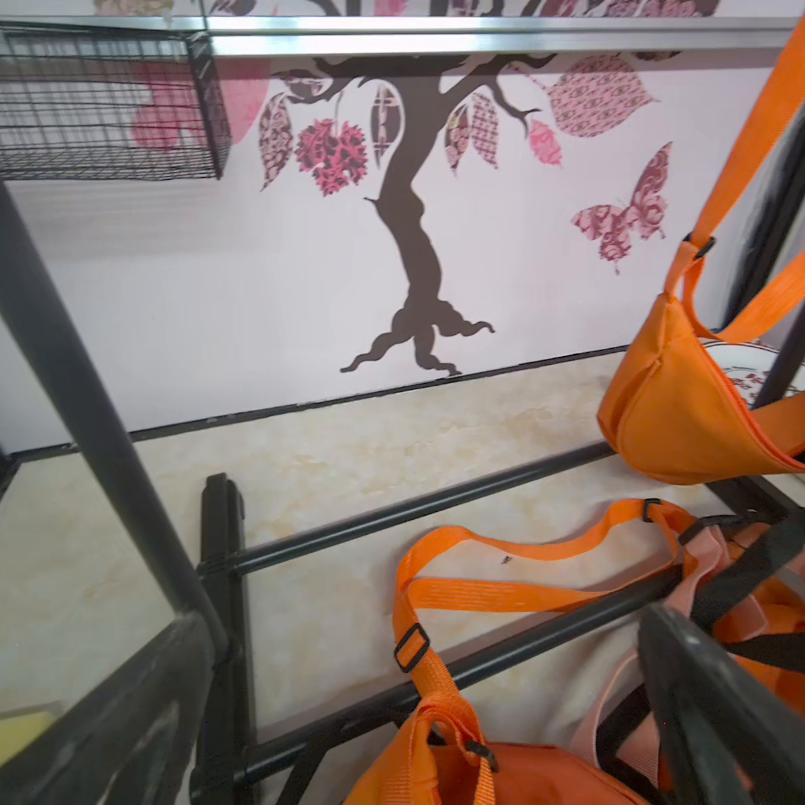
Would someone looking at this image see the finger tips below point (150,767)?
no
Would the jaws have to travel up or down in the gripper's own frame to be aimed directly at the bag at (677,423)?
down
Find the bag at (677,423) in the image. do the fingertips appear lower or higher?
lower
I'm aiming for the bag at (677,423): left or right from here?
right
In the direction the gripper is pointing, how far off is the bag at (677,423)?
roughly 10.2 inches
